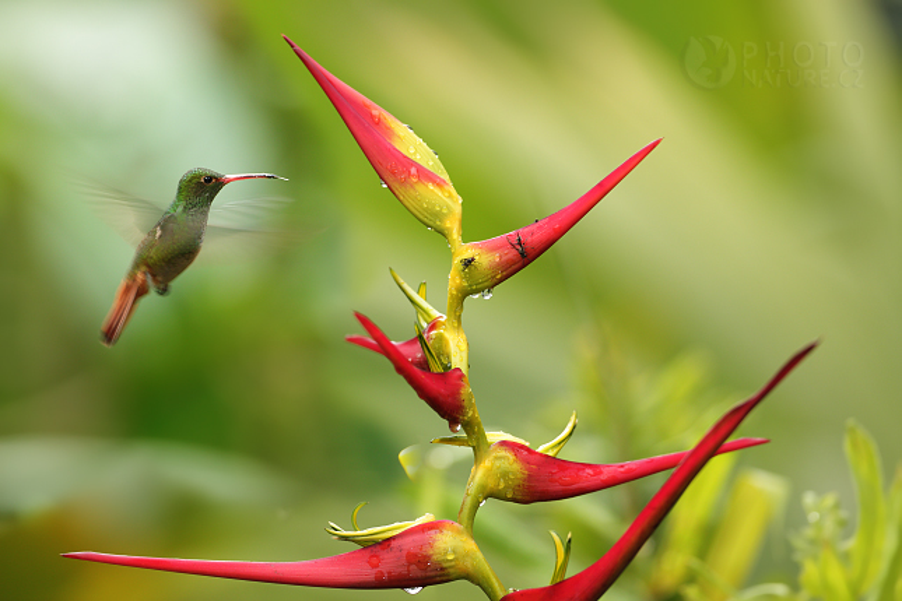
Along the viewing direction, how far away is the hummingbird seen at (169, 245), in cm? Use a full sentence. The camera sees the hummingbird seen at (169, 245) at a depth of 42.3 centimeters.
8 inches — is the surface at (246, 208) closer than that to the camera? No
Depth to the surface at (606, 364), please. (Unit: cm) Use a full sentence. Seen from the camera, the surface at (606, 364) lies at a depth of 46.5 centimeters.
